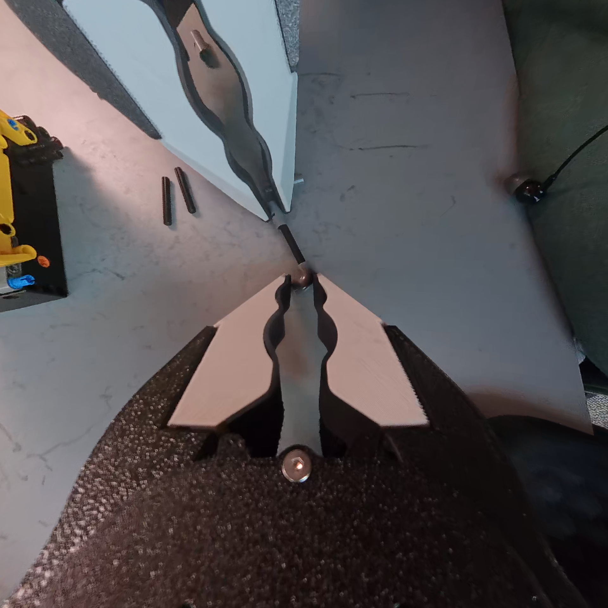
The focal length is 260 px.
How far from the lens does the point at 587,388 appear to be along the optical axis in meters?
0.166

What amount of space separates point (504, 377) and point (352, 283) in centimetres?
10.3

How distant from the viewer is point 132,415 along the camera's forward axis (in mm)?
65

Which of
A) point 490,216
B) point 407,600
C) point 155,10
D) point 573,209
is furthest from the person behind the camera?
point 490,216

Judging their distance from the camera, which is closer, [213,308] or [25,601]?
[25,601]

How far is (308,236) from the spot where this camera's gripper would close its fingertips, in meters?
0.028

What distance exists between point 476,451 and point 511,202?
163 millimetres

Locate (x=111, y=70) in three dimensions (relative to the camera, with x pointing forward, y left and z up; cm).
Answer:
(9.2, 6.9, 8.4)

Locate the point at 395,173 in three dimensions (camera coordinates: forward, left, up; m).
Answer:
(0.161, -0.058, 0.083)

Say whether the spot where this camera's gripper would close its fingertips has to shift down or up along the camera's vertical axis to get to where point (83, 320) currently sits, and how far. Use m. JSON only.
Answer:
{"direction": "down", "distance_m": 0.024}

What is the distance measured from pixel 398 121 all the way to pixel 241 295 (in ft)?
0.493

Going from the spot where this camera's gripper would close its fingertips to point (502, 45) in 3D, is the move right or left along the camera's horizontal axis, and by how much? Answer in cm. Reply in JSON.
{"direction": "right", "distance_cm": 13.0}

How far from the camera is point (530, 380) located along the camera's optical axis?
0.479 ft

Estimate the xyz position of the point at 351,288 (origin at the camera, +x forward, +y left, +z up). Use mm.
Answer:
(155, -29, 9)

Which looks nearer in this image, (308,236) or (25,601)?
(25,601)

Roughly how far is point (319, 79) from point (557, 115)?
0.139 m

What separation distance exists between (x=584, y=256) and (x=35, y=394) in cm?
31.7

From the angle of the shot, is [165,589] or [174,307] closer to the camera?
[165,589]

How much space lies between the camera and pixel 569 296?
0.142m

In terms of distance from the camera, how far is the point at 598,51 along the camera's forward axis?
0.123 metres

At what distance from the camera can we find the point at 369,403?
0.069 meters

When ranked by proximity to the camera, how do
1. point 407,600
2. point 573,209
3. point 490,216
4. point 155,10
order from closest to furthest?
1. point 407,600
2. point 155,10
3. point 573,209
4. point 490,216

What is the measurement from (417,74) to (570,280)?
157mm

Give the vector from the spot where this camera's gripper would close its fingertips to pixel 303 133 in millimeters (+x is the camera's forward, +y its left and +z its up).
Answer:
(13, 0, 96)

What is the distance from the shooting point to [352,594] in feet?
0.123

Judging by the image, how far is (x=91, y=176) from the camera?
6.57 inches

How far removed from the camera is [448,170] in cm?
16.0
